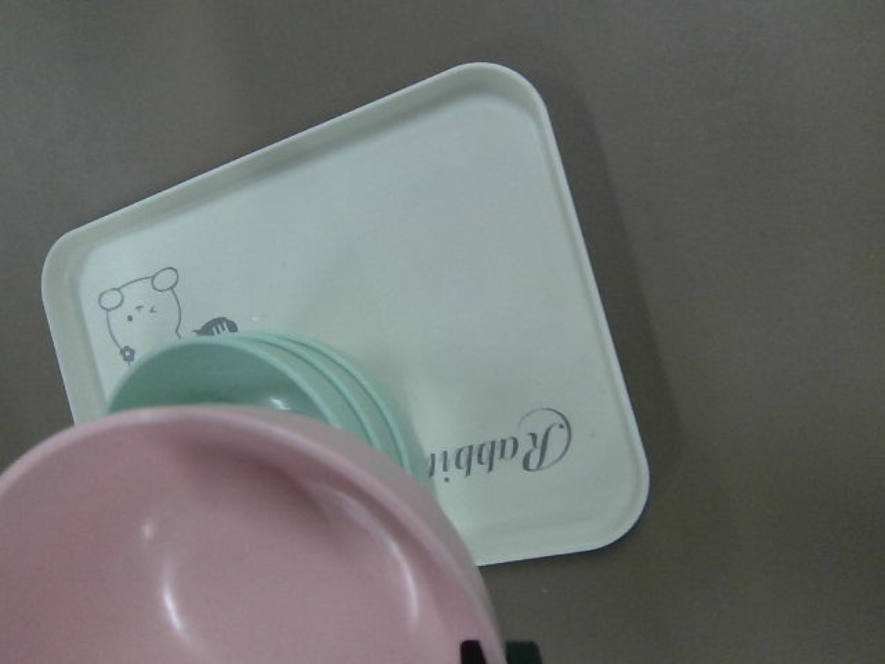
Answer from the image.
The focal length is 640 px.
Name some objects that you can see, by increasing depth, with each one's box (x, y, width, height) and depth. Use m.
1. green bowl: [108, 335, 260, 105]; 0.271 m
2. white rectangular tray: [43, 64, 606, 500]; 0.303 m

